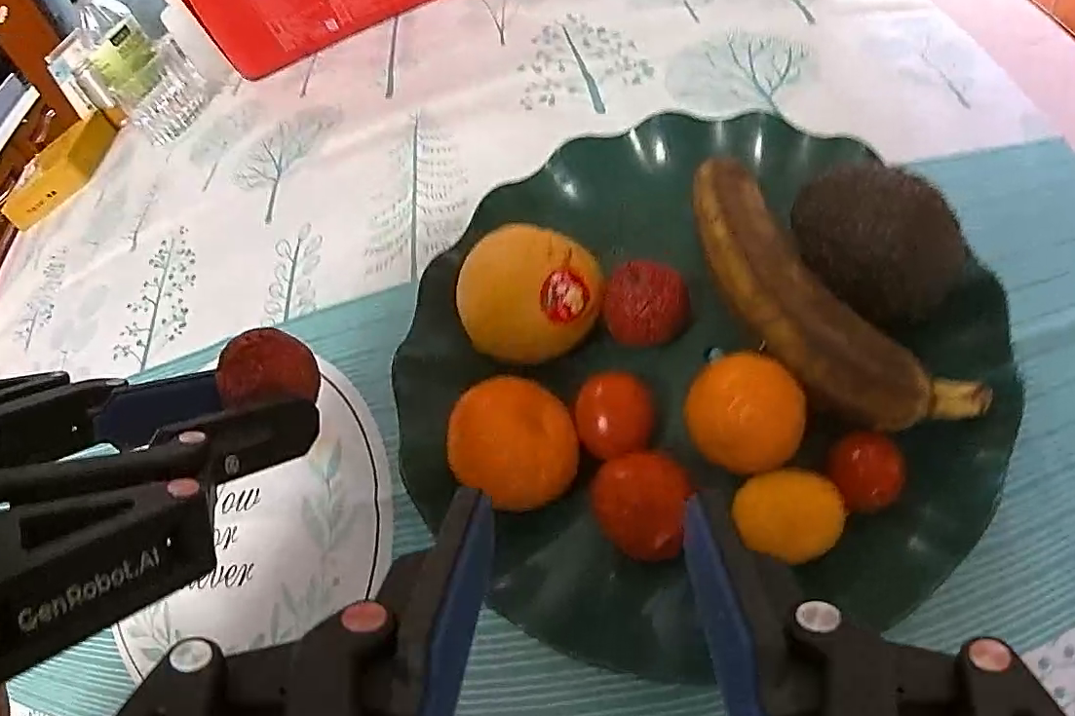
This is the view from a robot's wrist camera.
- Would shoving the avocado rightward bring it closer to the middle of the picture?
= no
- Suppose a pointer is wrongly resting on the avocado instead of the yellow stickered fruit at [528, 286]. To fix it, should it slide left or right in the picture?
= left
